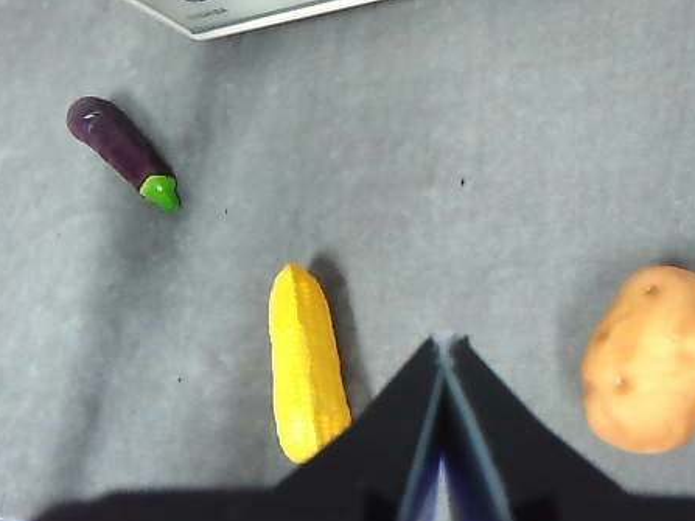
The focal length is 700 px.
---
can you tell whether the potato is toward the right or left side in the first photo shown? right
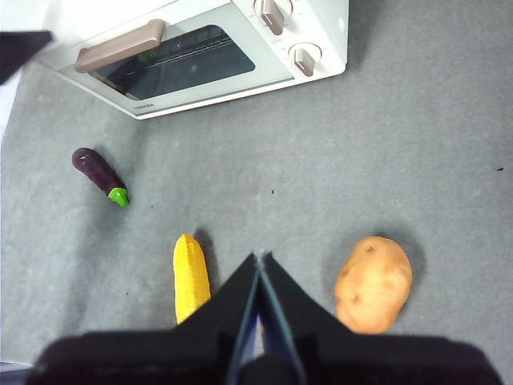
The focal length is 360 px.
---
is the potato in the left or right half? right
